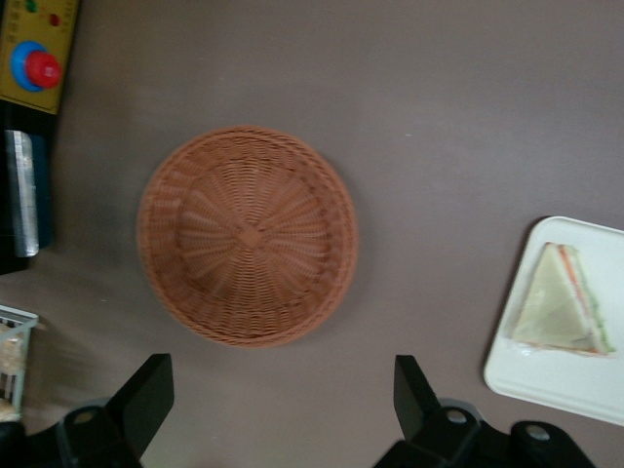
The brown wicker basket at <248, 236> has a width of 29.0 centimeters.
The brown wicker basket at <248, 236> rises 5.5 centimeters from the tabletop.
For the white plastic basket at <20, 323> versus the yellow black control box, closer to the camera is the yellow black control box.
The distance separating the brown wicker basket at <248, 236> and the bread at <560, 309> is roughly 44.9 centimeters.
